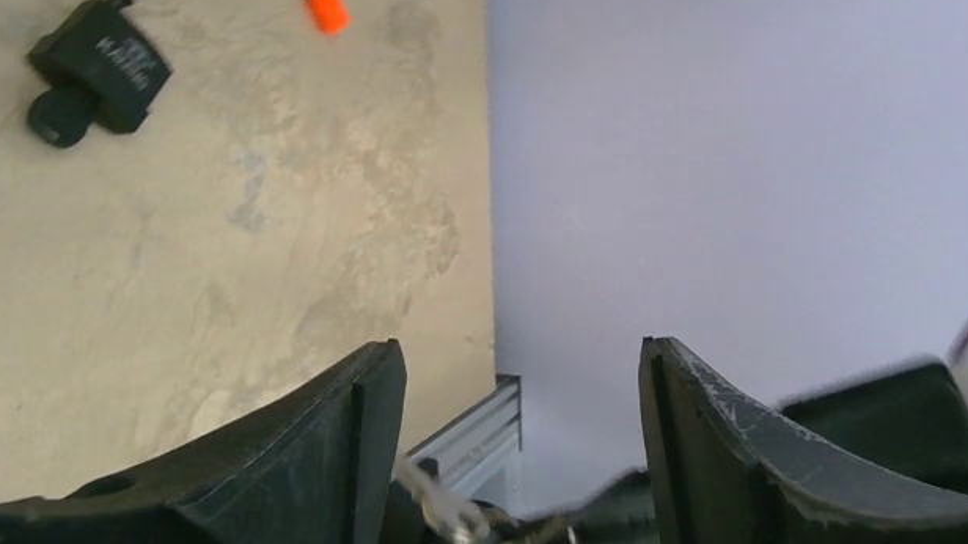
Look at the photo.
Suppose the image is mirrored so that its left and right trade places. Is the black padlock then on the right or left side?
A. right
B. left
A
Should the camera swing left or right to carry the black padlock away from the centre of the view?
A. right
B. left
A
